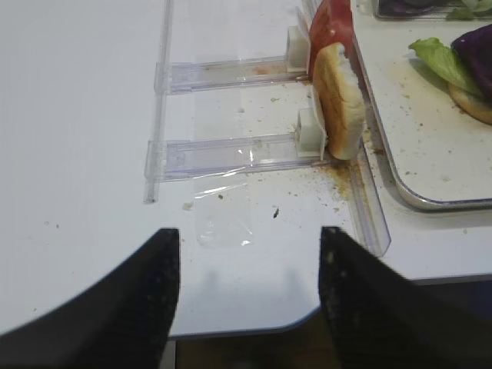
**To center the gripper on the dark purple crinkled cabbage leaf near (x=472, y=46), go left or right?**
right

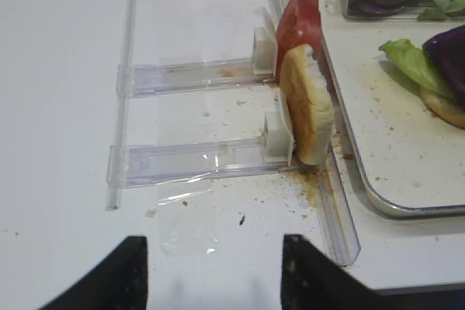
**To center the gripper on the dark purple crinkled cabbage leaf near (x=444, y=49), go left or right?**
right

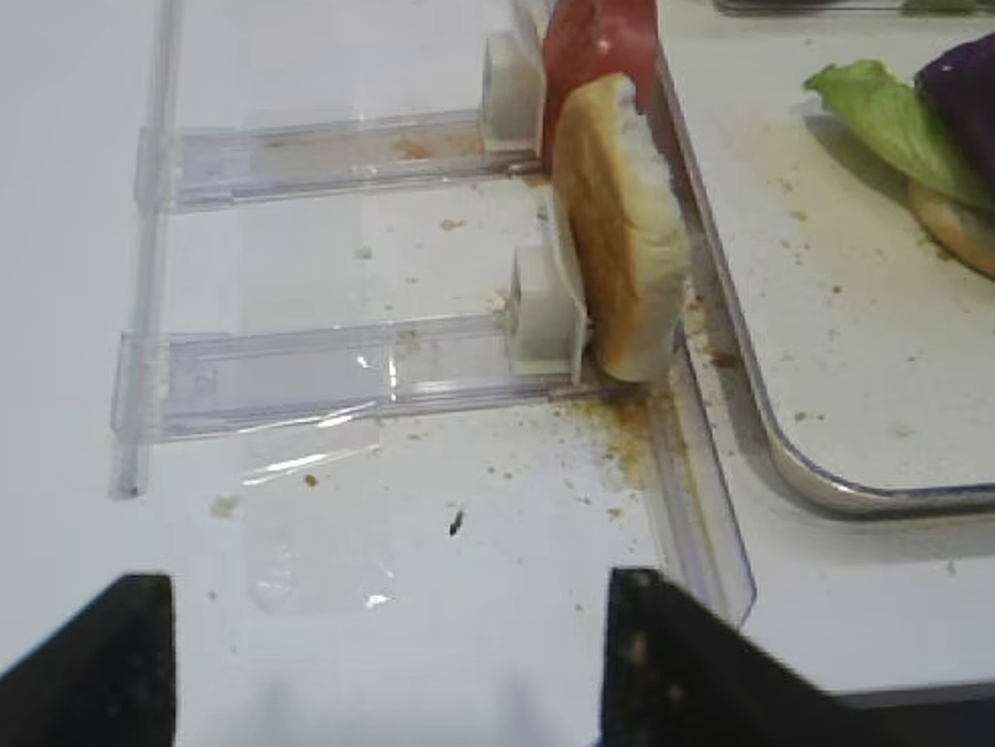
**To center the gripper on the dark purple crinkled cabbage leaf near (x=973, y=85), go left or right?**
right

